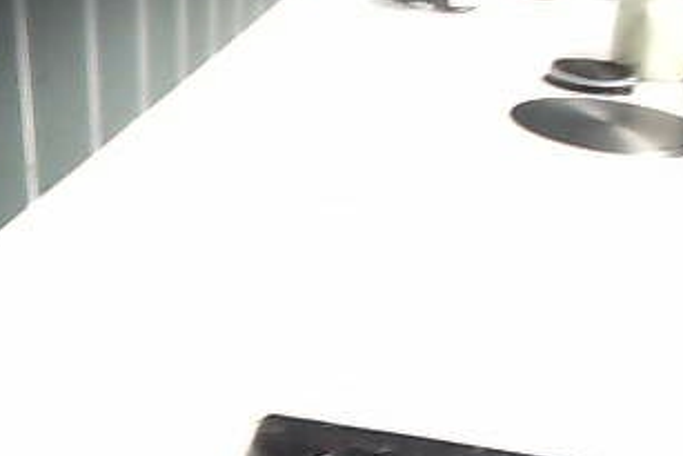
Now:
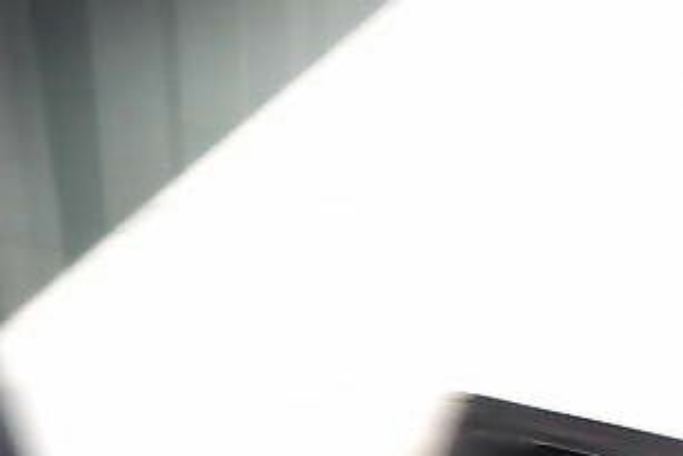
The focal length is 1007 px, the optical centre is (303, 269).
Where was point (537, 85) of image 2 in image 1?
[356, 111]
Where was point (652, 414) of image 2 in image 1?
[447, 425]
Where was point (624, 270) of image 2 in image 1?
[428, 287]
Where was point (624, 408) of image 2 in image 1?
[420, 420]
